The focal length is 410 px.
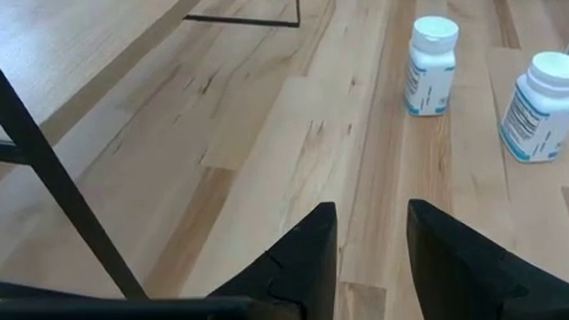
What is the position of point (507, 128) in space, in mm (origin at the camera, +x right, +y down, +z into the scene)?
(199, -28, 343)

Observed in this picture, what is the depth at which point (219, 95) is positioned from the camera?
44.1 cm

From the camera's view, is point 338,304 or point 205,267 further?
point 205,267

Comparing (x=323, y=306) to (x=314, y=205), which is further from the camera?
(x=314, y=205)

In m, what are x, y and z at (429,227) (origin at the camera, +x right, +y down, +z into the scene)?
(0.031, 0.014, 0.084)

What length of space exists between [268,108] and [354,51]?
0.479 ft

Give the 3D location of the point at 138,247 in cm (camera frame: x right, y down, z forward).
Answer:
(-10.4, 6.3, 31.0)

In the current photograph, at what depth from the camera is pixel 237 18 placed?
0.575m

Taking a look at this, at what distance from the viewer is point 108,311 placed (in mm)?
38

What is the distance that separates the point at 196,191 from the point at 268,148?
74 mm

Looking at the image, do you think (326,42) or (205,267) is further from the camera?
(326,42)

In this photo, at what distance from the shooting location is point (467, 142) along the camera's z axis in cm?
35.7

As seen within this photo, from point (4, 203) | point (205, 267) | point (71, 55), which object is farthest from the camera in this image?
point (4, 203)

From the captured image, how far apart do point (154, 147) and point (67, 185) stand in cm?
20.5

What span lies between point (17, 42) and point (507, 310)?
0.256 metres

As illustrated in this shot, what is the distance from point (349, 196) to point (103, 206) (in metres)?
0.195

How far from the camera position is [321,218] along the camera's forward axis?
9.4 cm

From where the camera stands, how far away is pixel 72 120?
189 mm

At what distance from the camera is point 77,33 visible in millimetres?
231

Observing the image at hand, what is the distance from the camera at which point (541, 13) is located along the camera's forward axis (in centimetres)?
53.2

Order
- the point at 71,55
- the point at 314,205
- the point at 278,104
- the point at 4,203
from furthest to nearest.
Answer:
the point at 278,104 → the point at 4,203 → the point at 314,205 → the point at 71,55

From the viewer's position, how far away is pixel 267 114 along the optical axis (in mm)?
411

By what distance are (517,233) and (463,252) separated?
25.7 cm
